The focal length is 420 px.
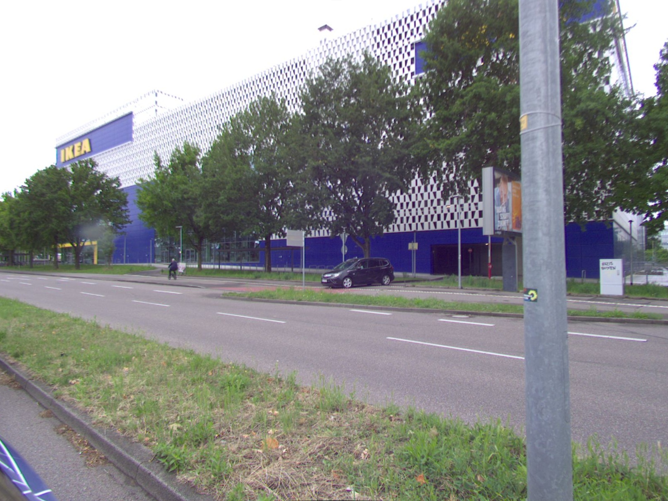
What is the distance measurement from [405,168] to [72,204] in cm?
4947

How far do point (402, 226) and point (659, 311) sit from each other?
107ft

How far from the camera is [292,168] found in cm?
3225

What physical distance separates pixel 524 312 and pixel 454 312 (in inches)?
78.7

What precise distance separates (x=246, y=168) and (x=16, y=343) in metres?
30.4

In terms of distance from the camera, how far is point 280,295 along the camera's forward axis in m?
17.5

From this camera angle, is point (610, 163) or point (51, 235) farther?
point (51, 235)

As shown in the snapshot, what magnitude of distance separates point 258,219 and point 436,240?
18.1 m

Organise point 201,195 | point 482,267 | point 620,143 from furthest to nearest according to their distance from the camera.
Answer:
point 482,267 → point 201,195 → point 620,143

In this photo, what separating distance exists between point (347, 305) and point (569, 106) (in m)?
12.4

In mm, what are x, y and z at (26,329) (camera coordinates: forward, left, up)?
(8135, 5945, -1476)

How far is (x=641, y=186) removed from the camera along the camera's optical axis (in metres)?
20.6

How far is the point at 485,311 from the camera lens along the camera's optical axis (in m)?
12.4

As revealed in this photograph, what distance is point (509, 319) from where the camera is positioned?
11.6 m

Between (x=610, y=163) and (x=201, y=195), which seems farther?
(x=201, y=195)

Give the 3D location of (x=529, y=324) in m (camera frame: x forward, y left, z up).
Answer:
(10.45, -4.93, -1.80)

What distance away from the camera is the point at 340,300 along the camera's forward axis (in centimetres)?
1489

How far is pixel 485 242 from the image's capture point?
1548 inches

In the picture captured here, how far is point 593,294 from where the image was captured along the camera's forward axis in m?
17.1

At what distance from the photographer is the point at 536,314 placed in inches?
465

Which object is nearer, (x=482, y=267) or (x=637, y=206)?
(x=637, y=206)

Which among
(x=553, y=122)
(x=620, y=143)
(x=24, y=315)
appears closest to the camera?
(x=553, y=122)

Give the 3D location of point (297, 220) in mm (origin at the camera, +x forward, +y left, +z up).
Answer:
(30508, 2665, 2149)
